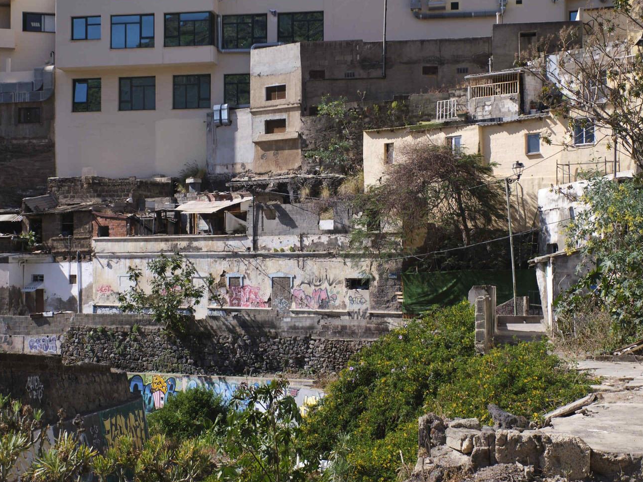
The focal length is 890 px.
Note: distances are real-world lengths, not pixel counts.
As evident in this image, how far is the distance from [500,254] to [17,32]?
31.3m

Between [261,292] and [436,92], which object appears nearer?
[261,292]

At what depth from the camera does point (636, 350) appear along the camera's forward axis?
13425 millimetres

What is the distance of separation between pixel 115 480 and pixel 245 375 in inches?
523

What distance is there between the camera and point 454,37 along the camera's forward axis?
42347 mm

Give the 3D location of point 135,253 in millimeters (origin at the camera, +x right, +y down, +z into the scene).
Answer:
(-7125, 486, 33921)

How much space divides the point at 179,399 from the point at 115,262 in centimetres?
1053

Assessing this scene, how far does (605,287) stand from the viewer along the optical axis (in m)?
14.5

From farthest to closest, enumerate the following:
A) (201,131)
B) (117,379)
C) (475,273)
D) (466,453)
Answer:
1. (201,131)
2. (475,273)
3. (117,379)
4. (466,453)

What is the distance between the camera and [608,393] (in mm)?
9687

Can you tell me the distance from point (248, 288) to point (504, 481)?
83.2 feet

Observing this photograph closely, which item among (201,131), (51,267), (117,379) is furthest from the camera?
(201,131)

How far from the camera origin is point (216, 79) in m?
43.6

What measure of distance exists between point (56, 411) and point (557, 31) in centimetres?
2912

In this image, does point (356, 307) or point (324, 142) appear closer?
point (356, 307)

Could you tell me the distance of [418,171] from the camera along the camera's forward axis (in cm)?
3053

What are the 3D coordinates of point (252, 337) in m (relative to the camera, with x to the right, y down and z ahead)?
(-2.31, 3.21, 29.62)

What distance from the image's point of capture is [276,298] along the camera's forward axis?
31.1 meters

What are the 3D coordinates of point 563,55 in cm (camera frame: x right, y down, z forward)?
(690, -529, 2553)

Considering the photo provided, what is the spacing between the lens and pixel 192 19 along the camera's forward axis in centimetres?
4305

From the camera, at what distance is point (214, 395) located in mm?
26274

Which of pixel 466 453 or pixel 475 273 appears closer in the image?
pixel 466 453

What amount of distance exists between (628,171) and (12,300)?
24.4 metres
